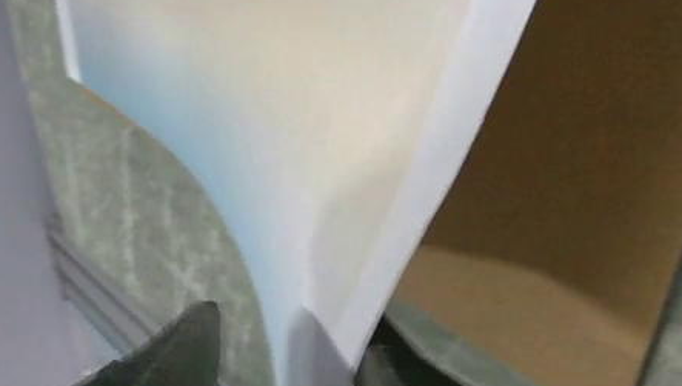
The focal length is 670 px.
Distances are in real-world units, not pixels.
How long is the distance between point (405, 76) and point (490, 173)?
31mm

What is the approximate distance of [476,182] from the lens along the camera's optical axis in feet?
0.55

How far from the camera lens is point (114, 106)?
13.07 inches

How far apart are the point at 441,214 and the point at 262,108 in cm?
6.7

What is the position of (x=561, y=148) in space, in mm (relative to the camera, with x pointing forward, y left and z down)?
(148, -48, -9)

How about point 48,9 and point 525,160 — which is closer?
point 525,160

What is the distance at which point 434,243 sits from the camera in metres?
0.19

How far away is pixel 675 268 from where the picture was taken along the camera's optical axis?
0.447ft

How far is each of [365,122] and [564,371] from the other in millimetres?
80

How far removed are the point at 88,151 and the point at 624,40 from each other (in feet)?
1.08

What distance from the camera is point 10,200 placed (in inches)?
19.29

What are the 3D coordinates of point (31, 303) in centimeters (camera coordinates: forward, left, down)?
(52.5, 25.1, 9.0)

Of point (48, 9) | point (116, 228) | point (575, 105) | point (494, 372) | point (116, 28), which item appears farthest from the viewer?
point (116, 228)

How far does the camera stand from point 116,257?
0.41 metres

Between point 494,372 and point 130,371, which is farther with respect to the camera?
point 494,372

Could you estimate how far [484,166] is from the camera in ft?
0.54

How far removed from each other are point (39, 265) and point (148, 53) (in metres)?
0.31

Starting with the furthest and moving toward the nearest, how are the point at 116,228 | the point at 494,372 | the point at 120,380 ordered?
the point at 116,228
the point at 494,372
the point at 120,380

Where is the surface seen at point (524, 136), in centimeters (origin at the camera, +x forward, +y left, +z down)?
(15.4, -4.1, -1.3)

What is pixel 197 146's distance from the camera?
26.0 centimetres

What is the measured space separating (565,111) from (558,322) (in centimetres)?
5.3

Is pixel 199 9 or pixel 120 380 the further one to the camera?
pixel 199 9

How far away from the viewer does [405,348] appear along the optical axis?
0.363 ft
